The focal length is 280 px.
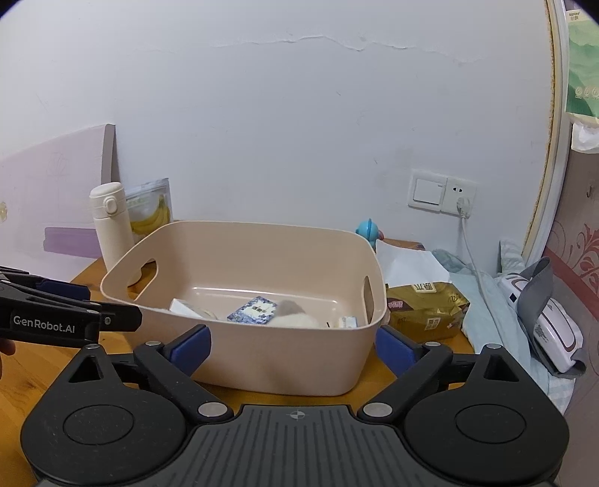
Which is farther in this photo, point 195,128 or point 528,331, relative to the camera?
point 195,128

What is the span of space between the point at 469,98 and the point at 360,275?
19.98 inches

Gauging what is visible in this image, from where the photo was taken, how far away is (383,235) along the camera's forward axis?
25.43 inches

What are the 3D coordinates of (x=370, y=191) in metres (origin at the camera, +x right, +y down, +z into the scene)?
(0.167, -0.165, 0.616)

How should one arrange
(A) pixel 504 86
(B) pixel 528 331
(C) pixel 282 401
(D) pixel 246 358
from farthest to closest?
(A) pixel 504 86
(B) pixel 528 331
(C) pixel 282 401
(D) pixel 246 358

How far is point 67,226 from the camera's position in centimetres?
64.9

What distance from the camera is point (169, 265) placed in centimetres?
39.7

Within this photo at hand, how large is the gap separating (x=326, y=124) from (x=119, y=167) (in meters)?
0.58

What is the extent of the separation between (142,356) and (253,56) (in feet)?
2.10

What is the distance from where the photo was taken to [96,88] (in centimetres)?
53.1

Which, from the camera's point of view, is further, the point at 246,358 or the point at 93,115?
the point at 93,115

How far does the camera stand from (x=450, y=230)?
630mm

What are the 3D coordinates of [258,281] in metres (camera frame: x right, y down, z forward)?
(-0.061, 0.028, 0.430)

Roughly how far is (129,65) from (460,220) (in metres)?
0.96

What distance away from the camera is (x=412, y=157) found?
562 millimetres

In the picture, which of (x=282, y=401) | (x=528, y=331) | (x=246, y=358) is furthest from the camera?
(x=528, y=331)

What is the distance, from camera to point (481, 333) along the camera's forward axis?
1.177ft

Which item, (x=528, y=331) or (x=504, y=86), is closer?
(x=528, y=331)

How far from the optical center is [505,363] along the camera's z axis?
0.230 feet

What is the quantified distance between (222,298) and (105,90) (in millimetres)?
702

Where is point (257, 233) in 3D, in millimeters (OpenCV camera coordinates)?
(-58, -43, 396)

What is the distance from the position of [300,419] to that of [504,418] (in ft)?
0.16

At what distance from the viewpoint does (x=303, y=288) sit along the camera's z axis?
0.43 metres
